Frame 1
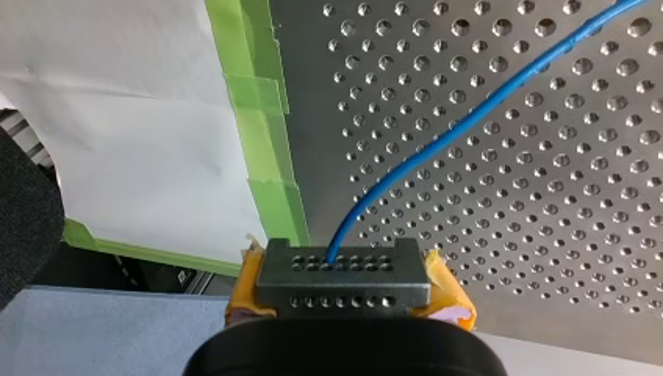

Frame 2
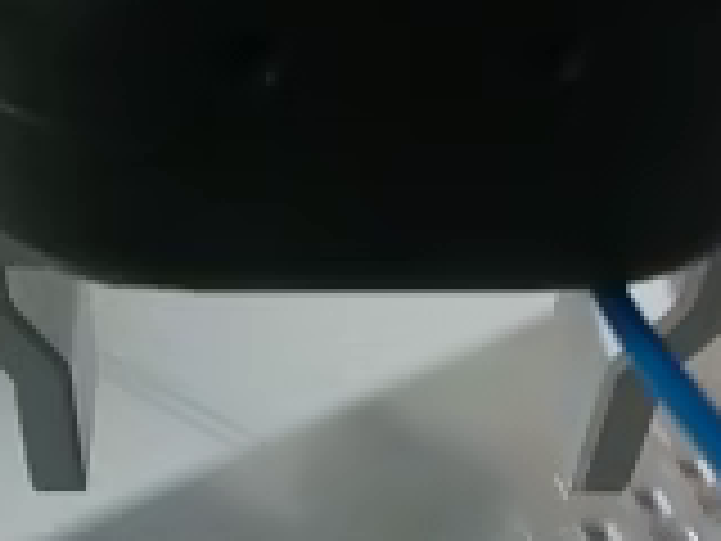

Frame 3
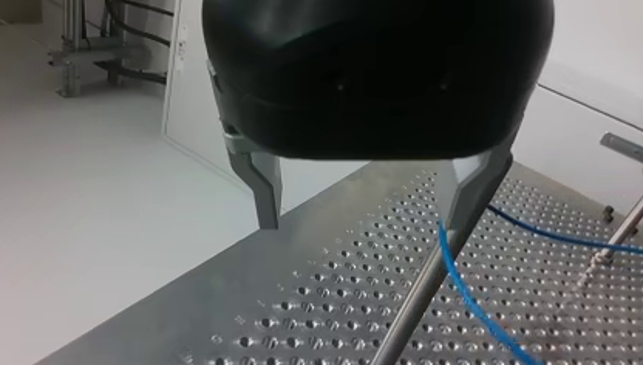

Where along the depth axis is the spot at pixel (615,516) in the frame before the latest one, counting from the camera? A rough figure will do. 0.26 meters
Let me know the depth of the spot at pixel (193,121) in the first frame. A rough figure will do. 0.36 meters
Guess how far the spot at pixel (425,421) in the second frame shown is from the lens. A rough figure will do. 0.29 meters
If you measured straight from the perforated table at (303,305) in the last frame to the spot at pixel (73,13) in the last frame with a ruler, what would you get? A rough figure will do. 1.77 meters
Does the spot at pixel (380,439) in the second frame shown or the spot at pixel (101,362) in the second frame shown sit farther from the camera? The spot at pixel (101,362) in the second frame shown
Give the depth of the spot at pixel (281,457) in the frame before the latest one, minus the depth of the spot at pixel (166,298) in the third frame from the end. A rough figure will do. -0.24 meters
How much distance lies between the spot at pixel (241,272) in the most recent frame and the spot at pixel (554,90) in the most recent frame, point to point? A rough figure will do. 0.92 meters
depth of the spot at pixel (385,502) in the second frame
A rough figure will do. 0.25 meters
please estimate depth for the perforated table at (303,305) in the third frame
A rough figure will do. 0.31 meters
